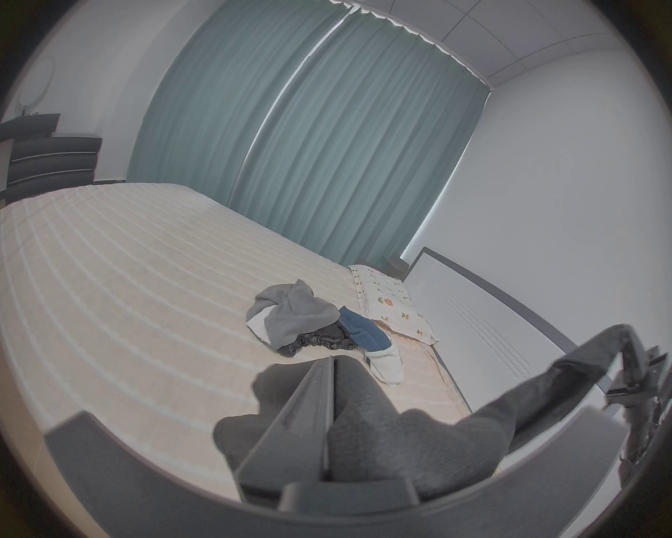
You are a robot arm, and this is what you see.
How far back from the lens is the surface at (x=437, y=219)? Give it in centimetres. Round it. Answer: 138
Am I right that the surface at (x=226, y=132) is closer to the camera than the surface at (x=478, y=175), or not? (Y/N) Answer: N
Say how far the surface at (x=384, y=130) is from the surface at (x=478, y=175). Give it in centimetres. Round it. Answer: 85
quick q: the surface at (x=427, y=235) farther from cam than the surface at (x=232, y=289)? (Y/N) Answer: Y
Distance of the surface at (x=384, y=130) from camera < 52 centimeters? (Y/N) Answer: N
So how far away from us is the surface at (x=196, y=193) in this picture? Give it in centimetres. Round it. Answer: 114
